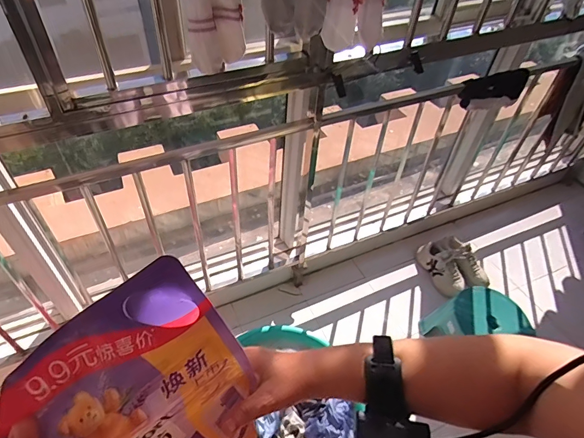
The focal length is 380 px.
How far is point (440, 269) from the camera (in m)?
1.623
